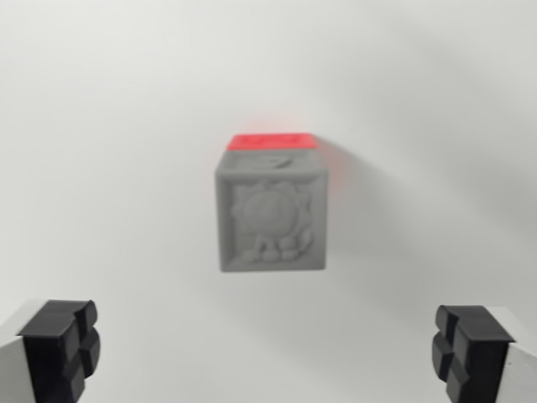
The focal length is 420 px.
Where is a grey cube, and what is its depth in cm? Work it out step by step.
Position in the image: (271, 178)
Edges: (217, 202), (326, 202)
Apparent size = 326 - 217 = 109 px
Physical size ≈ 5.4 cm
Distance = focal length * physical size / apparent size = 420 * 5.4 / 109 = 20.8 cm
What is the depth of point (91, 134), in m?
0.300
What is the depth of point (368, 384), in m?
0.359
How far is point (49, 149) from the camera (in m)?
0.303
